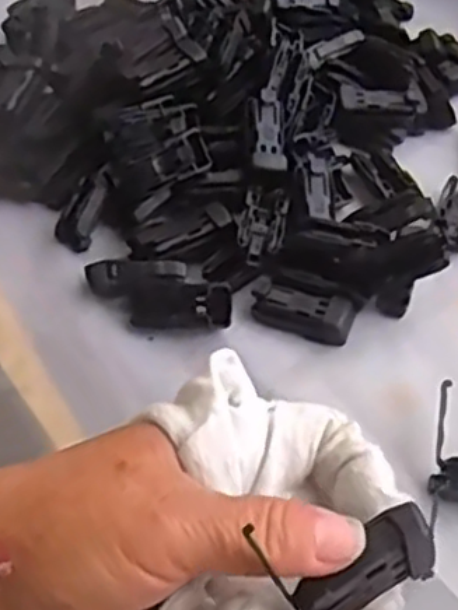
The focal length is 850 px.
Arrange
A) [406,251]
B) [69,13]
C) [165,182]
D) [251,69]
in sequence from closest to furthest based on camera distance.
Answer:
[406,251] < [165,182] < [251,69] < [69,13]

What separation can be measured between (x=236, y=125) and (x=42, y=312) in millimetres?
150

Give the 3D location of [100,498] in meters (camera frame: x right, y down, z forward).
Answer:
(-0.035, 0.054, 0.239)

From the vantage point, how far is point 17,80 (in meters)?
0.471

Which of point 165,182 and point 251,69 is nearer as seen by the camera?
point 165,182

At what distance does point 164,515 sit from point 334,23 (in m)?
0.400

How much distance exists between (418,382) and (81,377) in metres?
0.151

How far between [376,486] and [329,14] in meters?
0.374

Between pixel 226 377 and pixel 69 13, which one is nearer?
pixel 226 377

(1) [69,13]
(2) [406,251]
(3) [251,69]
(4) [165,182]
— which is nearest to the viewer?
(2) [406,251]

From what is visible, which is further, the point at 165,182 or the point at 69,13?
the point at 69,13

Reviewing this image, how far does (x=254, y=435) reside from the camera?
26.8cm

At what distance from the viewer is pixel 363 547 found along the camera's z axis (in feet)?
0.799

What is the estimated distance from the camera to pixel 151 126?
440mm

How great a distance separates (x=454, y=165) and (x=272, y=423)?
256 millimetres

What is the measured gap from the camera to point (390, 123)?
1.553 ft

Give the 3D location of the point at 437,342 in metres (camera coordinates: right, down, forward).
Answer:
(0.098, 0.017, 0.394)

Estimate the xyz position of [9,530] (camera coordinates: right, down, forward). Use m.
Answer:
(-0.061, 0.063, 0.242)

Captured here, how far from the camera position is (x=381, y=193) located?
44.2 centimetres

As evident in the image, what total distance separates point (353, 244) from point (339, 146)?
96mm

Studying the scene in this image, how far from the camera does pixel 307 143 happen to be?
0.443 metres

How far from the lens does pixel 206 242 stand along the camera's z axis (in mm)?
415

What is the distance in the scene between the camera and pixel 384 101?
18.53 inches
